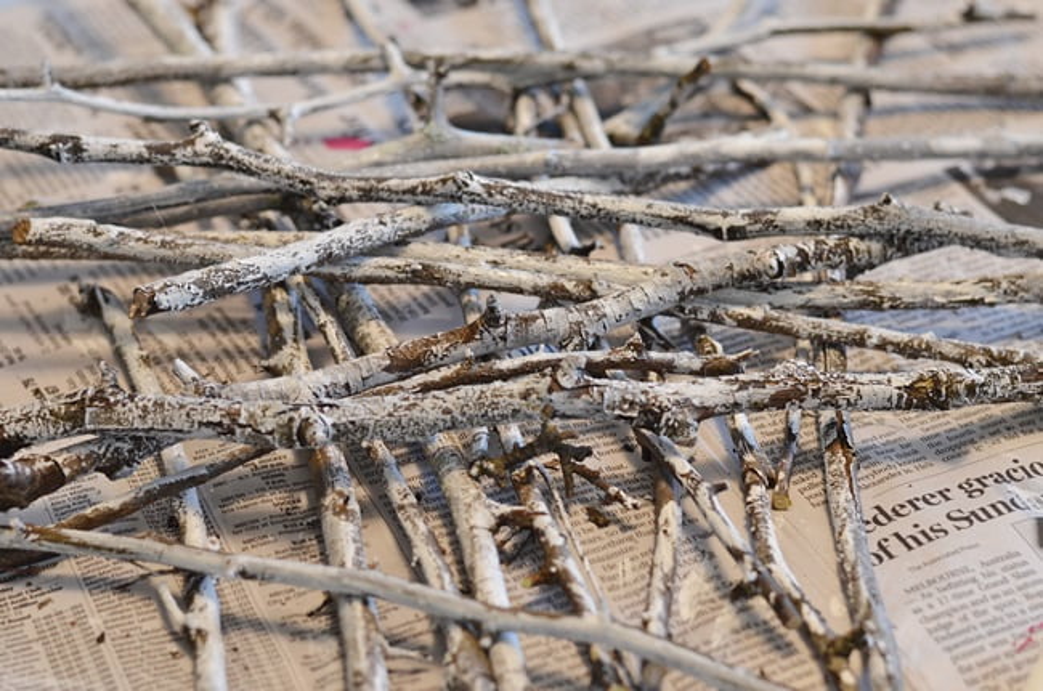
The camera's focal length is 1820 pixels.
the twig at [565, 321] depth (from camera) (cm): 51.4
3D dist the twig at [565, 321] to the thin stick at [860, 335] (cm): 9.2
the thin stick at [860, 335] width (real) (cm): 0.6
